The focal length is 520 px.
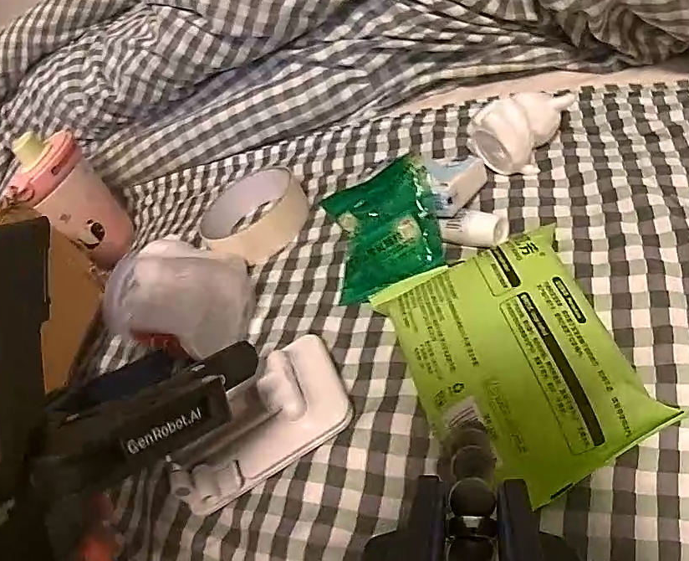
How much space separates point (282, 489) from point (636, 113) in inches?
12.82

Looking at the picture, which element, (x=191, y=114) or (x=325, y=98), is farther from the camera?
(x=191, y=114)

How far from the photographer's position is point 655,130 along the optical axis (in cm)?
28.5

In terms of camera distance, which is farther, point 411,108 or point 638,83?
point 411,108

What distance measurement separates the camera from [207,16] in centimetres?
40.0

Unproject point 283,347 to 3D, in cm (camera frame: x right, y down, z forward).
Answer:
(-3.6, 3.8, 30.0)

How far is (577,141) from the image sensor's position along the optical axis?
31.9 cm

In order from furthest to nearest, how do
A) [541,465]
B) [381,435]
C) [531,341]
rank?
[381,435] → [531,341] → [541,465]

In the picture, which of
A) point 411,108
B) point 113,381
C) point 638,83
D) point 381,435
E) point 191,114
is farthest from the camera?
point 191,114

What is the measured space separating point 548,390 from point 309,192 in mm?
274

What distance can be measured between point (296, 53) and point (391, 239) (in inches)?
10.11

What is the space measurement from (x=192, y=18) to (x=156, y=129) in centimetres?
13.6

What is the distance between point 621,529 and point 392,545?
12.8 centimetres

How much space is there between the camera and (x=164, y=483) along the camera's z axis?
268mm

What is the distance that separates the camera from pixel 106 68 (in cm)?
46.6

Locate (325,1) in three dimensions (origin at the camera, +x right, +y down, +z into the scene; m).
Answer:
(-0.029, -0.238, 0.397)

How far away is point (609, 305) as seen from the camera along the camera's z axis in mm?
224

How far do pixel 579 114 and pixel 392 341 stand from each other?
0.22 meters

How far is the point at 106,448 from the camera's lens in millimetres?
160

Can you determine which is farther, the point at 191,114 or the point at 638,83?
the point at 191,114

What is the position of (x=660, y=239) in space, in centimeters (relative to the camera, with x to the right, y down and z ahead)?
(16.2, -2.7, 23.3)

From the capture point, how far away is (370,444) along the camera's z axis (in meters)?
0.23

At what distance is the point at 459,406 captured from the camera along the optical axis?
0.19 meters
